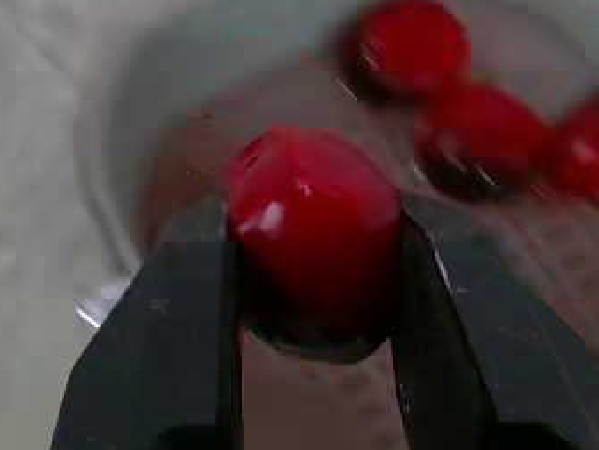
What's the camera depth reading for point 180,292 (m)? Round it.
roughly 0.07 metres
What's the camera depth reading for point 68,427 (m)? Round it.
roughly 0.06 metres
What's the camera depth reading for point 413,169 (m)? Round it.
roughly 0.20 metres
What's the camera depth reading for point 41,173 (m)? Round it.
roughly 0.21 metres
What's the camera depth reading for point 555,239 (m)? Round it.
roughly 0.19 metres
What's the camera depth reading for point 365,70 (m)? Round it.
roughly 0.18 metres
